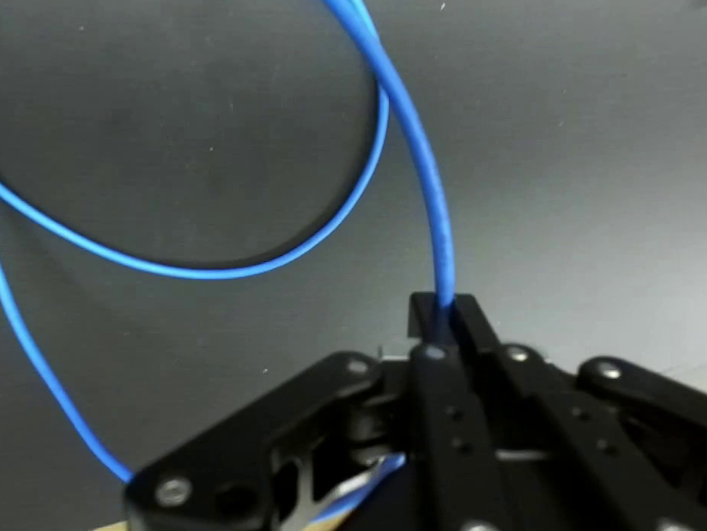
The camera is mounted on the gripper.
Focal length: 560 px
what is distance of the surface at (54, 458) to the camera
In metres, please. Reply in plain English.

The camera depth at the surface at (54, 458) is 0.463 metres.

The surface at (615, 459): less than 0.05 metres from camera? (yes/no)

No.

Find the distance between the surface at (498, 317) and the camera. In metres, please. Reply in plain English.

The surface at (498, 317) appears at a camera distance of 0.426 metres.

